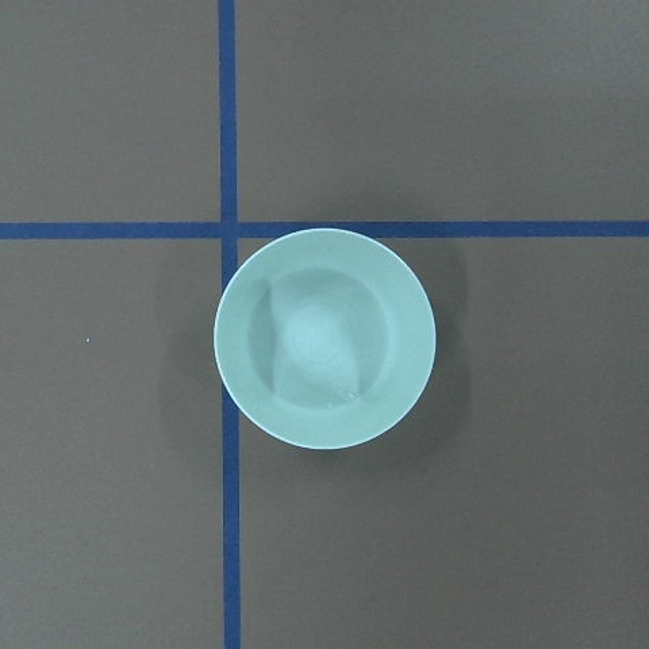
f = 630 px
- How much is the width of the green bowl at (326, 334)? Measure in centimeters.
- About 12.2 centimeters
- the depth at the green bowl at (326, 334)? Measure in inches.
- About 15.0 inches
